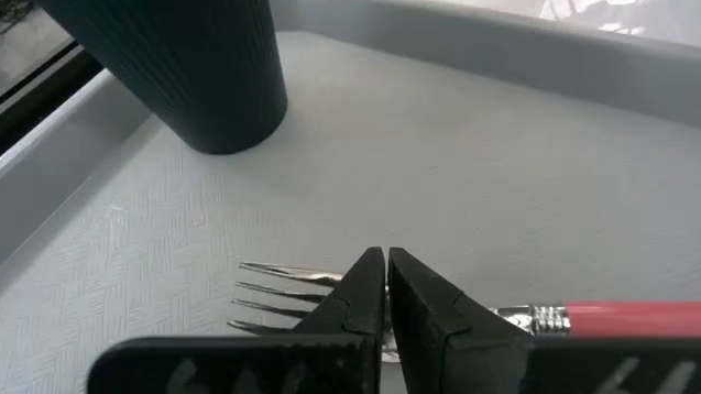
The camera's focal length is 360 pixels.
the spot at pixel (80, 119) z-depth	6.4 in
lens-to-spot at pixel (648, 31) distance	6.9 in
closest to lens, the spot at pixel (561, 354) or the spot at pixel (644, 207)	The spot at pixel (561, 354)
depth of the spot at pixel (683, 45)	5.3 in
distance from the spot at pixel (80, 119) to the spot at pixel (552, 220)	8.1 in
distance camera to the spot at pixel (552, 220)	5.1 in
